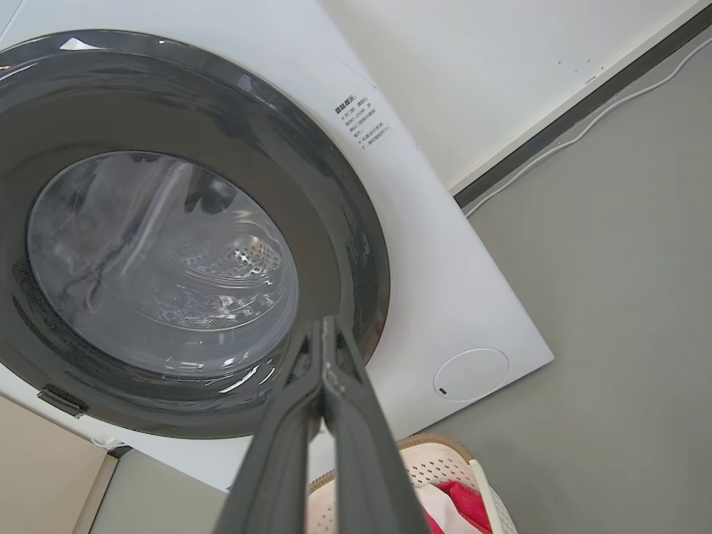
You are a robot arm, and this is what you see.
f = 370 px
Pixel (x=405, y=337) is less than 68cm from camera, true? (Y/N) Y.
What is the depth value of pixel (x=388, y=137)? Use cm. 30.9
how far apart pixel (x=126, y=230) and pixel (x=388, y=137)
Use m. 0.297
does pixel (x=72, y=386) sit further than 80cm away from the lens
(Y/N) N.
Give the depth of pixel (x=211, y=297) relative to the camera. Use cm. 44.1
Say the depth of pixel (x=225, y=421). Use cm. 47.3
